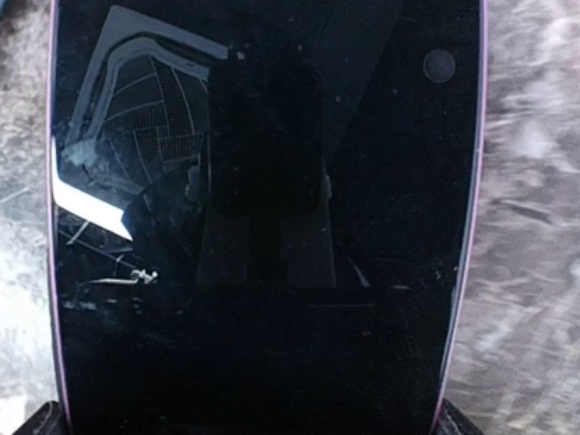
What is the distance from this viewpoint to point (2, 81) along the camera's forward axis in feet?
0.31

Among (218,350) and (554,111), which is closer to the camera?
(218,350)

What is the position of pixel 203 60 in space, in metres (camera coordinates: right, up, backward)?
(-0.013, 0.024, -0.070)

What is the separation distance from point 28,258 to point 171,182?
0.05 m

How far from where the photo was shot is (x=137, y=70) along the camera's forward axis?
0.229 ft

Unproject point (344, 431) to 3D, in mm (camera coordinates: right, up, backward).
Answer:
(11, -40, -83)

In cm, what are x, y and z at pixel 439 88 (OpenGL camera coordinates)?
(2.5, 2.0, -7.3)

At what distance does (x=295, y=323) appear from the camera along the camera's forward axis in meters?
0.08

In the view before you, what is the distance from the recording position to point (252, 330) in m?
0.08

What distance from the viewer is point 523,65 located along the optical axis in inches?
4.37

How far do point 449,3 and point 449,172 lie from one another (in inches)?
1.10

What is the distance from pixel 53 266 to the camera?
0.07m

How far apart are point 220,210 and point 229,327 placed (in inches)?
0.78

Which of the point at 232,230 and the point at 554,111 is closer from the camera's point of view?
the point at 232,230

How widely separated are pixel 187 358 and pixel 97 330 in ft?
0.05

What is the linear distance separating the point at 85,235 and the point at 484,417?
11.0 centimetres

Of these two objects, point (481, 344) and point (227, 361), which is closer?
point (227, 361)

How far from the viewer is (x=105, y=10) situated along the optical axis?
2.66 inches

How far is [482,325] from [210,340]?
73 millimetres

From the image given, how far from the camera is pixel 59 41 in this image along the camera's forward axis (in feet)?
0.22

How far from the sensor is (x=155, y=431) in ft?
0.27
